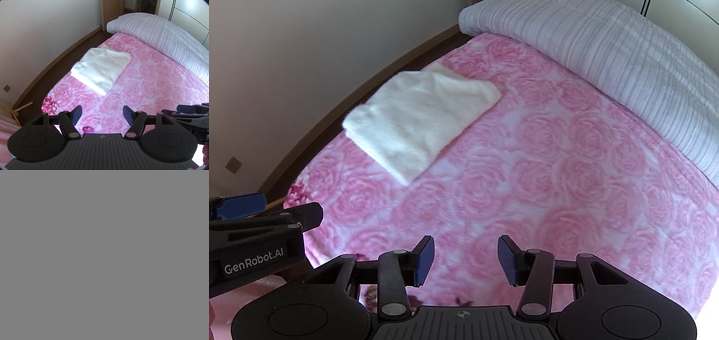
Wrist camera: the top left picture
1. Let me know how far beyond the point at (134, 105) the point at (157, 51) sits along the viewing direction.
217 mm
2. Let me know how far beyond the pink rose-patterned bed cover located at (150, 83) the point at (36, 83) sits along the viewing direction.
655 mm
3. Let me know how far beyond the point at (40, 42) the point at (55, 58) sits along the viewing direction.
354 mm
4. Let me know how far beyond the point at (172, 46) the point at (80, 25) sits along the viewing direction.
723 mm
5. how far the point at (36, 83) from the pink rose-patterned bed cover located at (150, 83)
1449 mm
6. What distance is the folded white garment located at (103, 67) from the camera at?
533 mm
